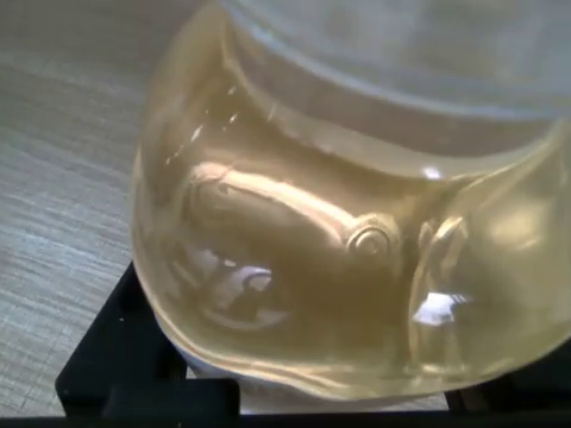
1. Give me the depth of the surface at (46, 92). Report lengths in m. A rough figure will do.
About 0.21 metres
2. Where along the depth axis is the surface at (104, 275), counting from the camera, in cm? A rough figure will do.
About 17 centimetres
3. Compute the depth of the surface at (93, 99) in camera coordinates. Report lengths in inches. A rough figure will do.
About 8 inches
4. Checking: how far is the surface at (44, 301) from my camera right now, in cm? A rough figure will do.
About 17 centimetres
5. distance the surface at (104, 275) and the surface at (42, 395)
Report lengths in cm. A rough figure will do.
About 5 centimetres
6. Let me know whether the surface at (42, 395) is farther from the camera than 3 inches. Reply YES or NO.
YES
